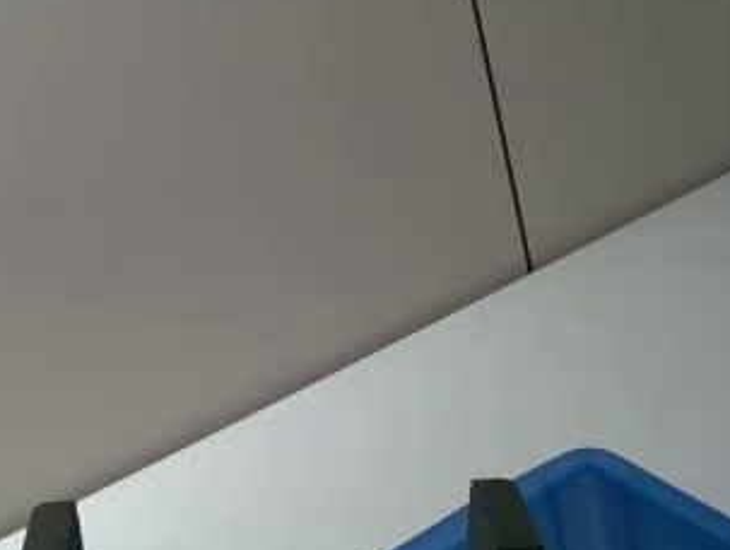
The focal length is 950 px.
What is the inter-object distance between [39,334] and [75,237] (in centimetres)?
5.9

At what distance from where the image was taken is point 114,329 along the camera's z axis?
550mm

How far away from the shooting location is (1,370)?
0.516 m

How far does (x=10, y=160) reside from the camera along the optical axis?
0.483m

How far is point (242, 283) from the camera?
591mm

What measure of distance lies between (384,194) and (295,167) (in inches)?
2.90

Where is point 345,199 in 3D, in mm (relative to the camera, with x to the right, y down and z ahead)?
(-14, -49, 618)

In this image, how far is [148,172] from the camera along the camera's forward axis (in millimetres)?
532

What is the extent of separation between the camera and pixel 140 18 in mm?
503

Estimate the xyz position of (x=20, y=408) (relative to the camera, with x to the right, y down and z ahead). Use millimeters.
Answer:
(-199, 78, 530)

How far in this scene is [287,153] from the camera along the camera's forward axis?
0.582m

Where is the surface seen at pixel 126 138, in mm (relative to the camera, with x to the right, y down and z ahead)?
(-134, -76, 518)

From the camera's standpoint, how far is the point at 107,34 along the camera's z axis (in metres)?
0.495

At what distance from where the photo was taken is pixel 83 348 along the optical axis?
0.542 metres
